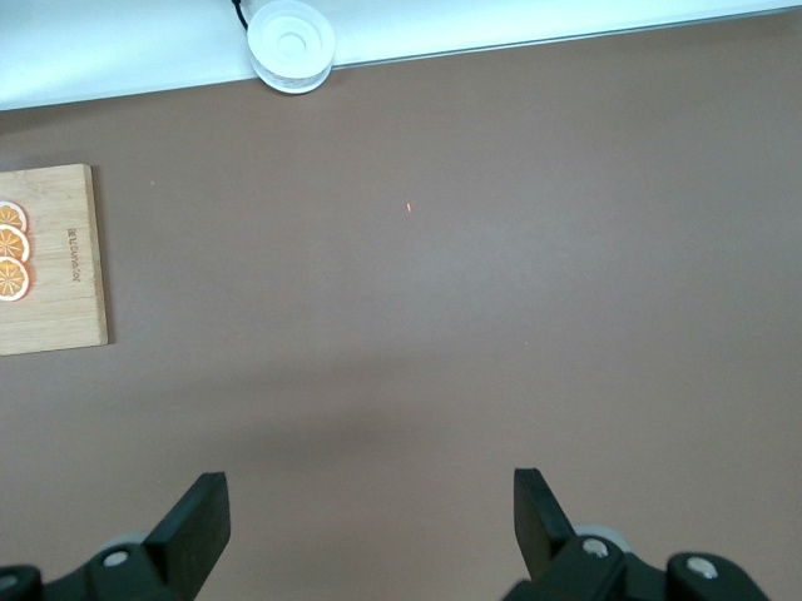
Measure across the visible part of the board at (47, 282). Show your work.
Actual size ≈ 23.6 cm
Opposite edges: (37, 169), (54, 350)
Size in pixels = √((54 − 37)² + (350 − 169)²) = 182 px
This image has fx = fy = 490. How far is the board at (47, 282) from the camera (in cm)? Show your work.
Distance from the camera = focal length × actual size / size in pixels = 490 × 23.6 / 182 = 63.5 cm
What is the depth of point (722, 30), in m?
0.620
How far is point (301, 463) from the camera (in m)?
0.629
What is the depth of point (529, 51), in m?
0.628
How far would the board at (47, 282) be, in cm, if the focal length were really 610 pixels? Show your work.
Distance from the camera = focal length × actual size / size in pixels = 610 × 23.6 / 182 = 79.1 cm
